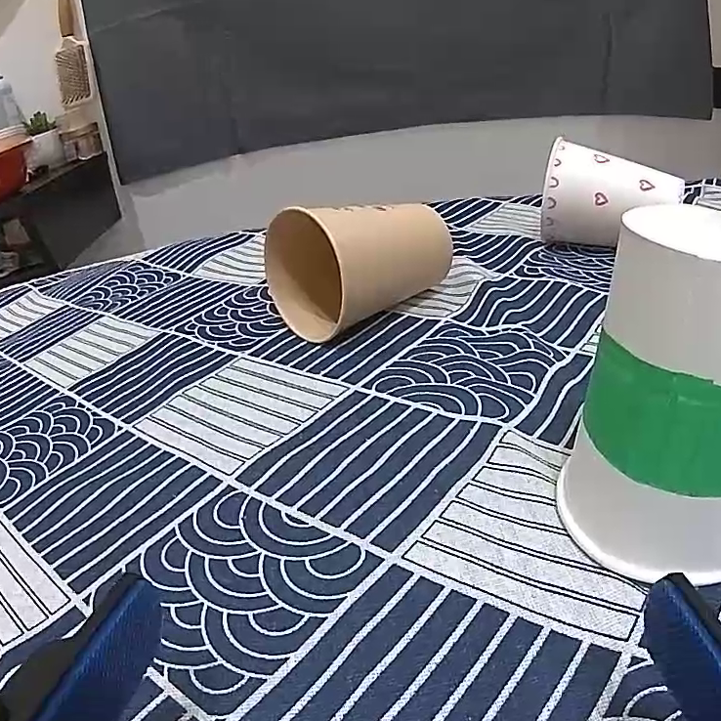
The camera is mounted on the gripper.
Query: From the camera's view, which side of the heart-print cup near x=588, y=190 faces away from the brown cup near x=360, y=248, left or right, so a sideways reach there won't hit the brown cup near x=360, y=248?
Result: right
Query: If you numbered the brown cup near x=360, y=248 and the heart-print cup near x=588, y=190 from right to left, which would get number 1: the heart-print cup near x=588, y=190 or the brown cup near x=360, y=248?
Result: the heart-print cup
